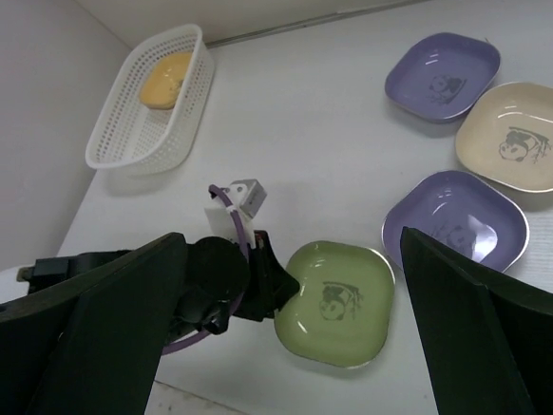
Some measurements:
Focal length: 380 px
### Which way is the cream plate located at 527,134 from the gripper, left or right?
right

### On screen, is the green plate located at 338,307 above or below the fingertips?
below

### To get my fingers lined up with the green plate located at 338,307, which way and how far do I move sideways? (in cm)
4.7 centimeters right

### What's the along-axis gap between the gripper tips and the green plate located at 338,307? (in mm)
approx. 110 millimeters

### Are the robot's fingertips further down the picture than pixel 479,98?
yes

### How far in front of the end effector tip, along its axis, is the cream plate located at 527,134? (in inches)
approx. 11.0 inches

